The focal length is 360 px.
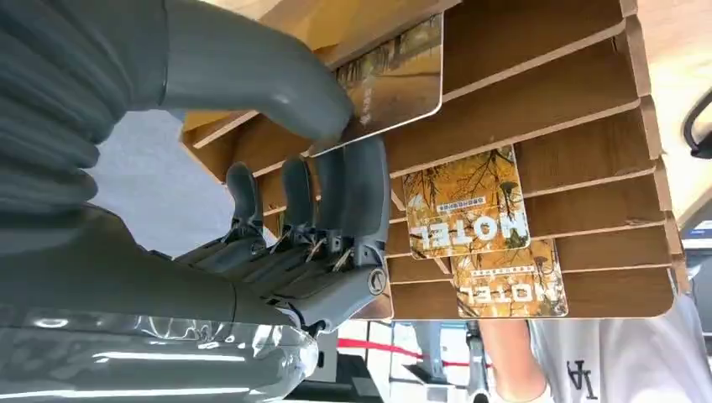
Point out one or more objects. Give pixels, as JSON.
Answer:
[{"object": "glossy autumn-tree card", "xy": [395, 75]}]

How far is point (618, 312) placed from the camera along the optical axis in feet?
0.608

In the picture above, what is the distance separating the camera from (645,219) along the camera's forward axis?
15.4cm

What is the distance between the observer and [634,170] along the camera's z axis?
0.462 ft

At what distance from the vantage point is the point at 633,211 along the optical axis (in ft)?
0.515
